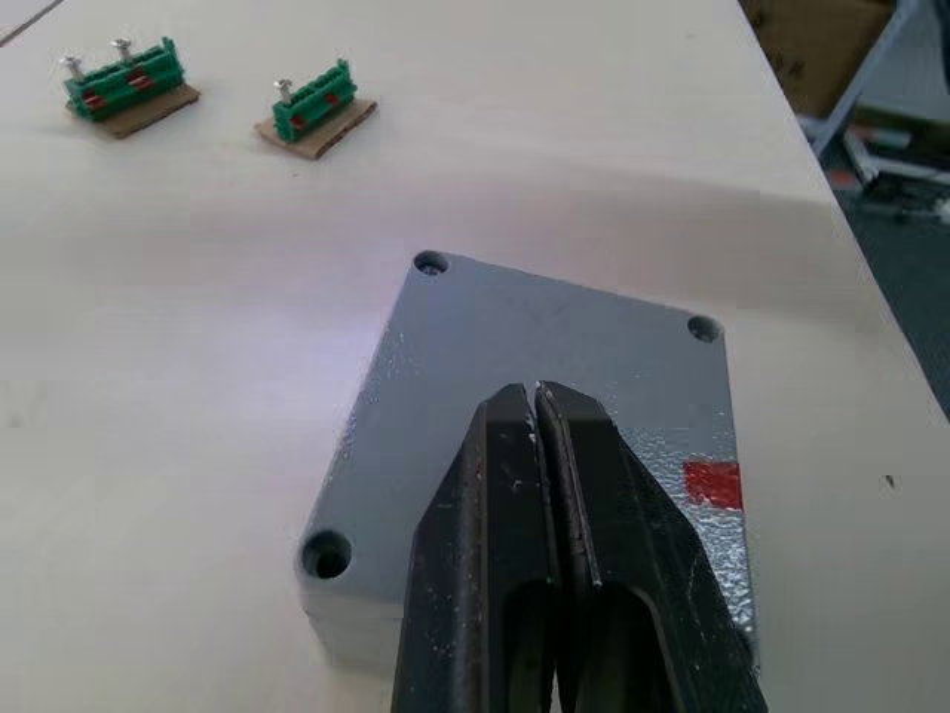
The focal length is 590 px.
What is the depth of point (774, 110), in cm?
32.2
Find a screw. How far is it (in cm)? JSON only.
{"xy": [120, 43], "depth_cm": 22.8}
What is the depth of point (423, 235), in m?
0.22
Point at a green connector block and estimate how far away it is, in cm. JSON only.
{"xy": [315, 103], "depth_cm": 23.5}
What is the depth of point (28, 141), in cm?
22.5
